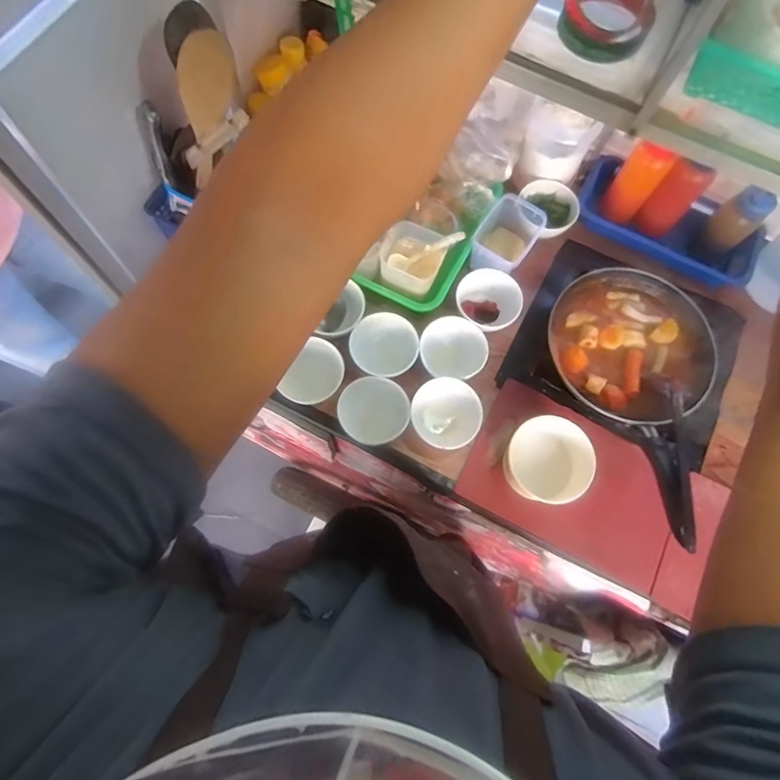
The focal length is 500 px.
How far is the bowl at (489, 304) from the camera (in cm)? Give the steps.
Edges: (455, 300), (523, 300)
True size ≈ 10.0 cm
Apparent size = 523 - 455 = 68 px
Distance from the camera = focal length * true size / apparent size = 500 * 10.0 / 68 = 73.5 cm
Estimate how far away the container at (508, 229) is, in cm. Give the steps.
Edges: (520, 197), (472, 270)
True size ≈ 13.1 cm
Apparent size = sqrt((520 - 472)^2 + (270 - 197)^2) = 87 px
Distance from the camera = focal length * true size / apparent size = 500 * 13.1 / 87 = 75.3 cm
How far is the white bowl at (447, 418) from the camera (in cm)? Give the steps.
Edges: (447, 377), (447, 451)
True size ≈ 10.0 cm
Apparent size = 451 - 377 = 74 px
Distance from the camera = focal length * true size / apparent size = 500 * 10.0 / 74 = 67.6 cm
